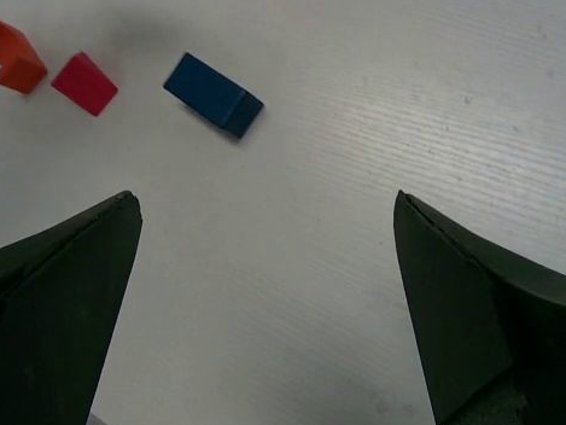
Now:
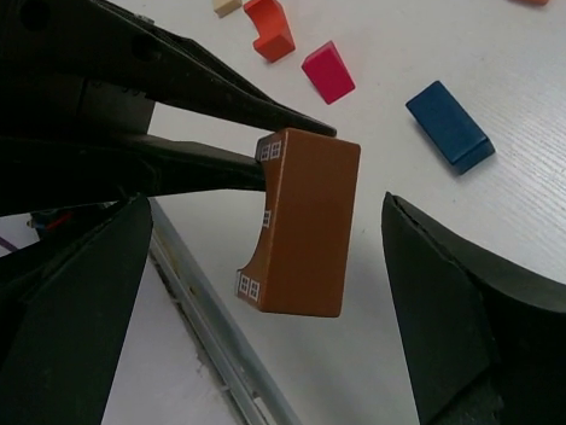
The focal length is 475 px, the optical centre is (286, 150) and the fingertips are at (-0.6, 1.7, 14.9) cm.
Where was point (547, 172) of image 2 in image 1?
[312, 107]
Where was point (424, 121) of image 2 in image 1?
[185, 96]
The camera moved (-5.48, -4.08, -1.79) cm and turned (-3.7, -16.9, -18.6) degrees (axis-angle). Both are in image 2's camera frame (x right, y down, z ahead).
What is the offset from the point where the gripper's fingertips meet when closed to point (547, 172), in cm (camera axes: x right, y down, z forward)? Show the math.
In image 1: (312, 107)
Lens distortion: small
Without the rotation = (312, 107) rotated by (3.7, 16.9, 18.6) degrees = (476, 107)
Disparity in x = 476 - 547 = -71 px
Pixels from centre = 476 - 286 = 190 px
Depth = (focal length × move right - pixels from centre × move ahead) / disparity = (475 × (-5.48) - 190 × (-1.79)) / (-71) = (-2603 - (-340.1)) / (-71) = -2262.9 / (-71) = 31.9 cm
Right of the camera ≈ 17.8 cm
Down from the camera ≈ 1.4 cm
Offset = (right, down, depth) - fingertips = (17.8, 1.4, 31.9) - (-0.6, 1.7, 14.9) = (18.4, -0.3, 17.0) cm
Would closing now pinch that exact spot? no
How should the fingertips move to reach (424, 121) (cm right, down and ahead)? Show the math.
In image 1: (185, 96)
Lens distortion: small
Without the rotation = (185, 96) rotated by (3.7, 16.9, 18.6) degrees = (351, 59)
Disparity in x = 351 - 424 = -73 px
Pixels from centre = 351 - 286 = 65 px
Depth = (focal length × move right - pixels from centre × move ahead) / disparity = (475 × (-5.48) - 65 × (-1.79)) / (-73) = (-2603 - (-116.35)) / (-73) = -2486.65 / (-73) = 34.1 cm
Right of the camera = (x - centre x) × depth / focal length = (424 - 286) × 34.1 / 475 = 9.9 cm
Down from the camera = (y - centre y) × depth / focal length = (121 - 150) × 34.1 / 475 = -2.1 cm
Offset = (right, down, depth) - fingertips = (9.9, -2.1, 34.1) - (-0.6, 1.7, 14.9) = (10.5, -3.8, 19.2) cm
Would closing now pinch that exact spot? no
